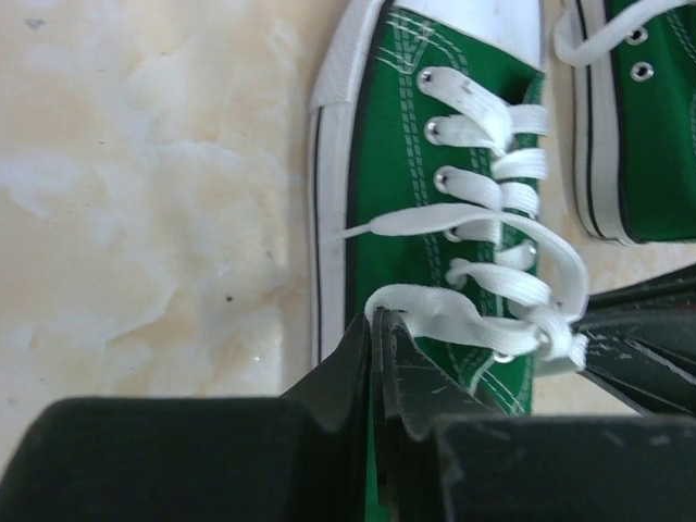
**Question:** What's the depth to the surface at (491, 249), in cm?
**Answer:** 14.6 cm.

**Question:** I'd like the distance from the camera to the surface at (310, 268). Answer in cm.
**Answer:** 18.1 cm.

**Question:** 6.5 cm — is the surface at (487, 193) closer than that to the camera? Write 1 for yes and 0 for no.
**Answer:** 0

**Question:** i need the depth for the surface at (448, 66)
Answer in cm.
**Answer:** 15.8 cm.

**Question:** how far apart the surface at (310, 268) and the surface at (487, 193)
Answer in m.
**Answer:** 0.072 m.

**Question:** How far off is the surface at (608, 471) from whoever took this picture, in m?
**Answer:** 0.030 m.

